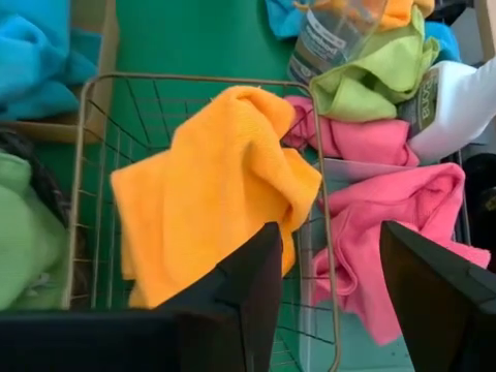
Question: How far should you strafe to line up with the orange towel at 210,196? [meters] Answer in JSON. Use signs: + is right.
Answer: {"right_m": -0.090}

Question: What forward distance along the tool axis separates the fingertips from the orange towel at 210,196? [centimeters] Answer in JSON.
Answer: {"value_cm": 19.1}

